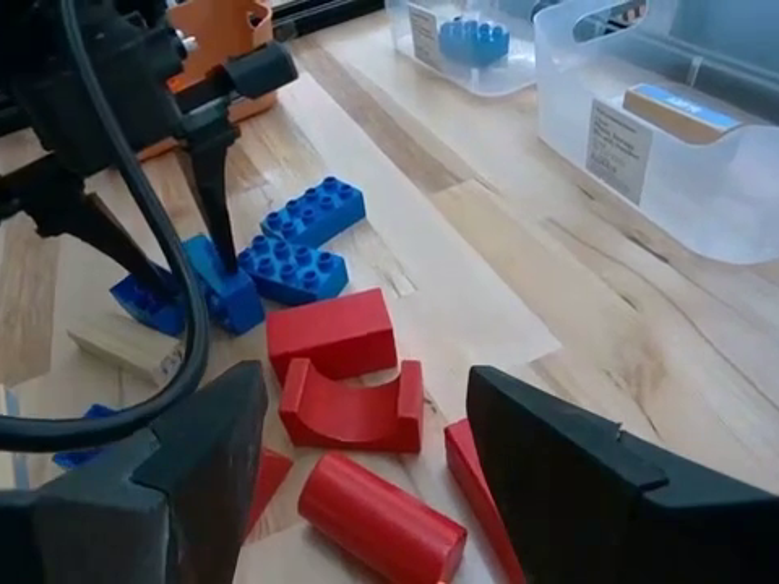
Input: hmm, the blue brick @ column 323, row 211... left of my hand or right?
Output: I'd say left.
Input: Along the direction of approach, how far does the red arch-shaped block @ column 338, row 416 lie ahead of the tips (cm)? Roughly is fine.
Output: About 11 cm, forward only.
Input: To center the gripper on the red cylinder @ column 403, row 537, go left or right?
Output: It's right for the red cylinder @ column 403, row 537.
Input: Check whether the end effector's approach axis comes within 4.5 cm of the red arch-shaped block @ column 338, row 416.
Output: Nope
Input: Along the viewing direction, how far away is the blue brick @ column 323, row 211 (cm)? Roughly is fine.
Output: The camera is 34 cm from the blue brick @ column 323, row 211.
Input: Is the red cylinder @ column 403, row 537 beyond where the jaws end up after a 2.4 cm advance along their pointing direction?
Output: Yep
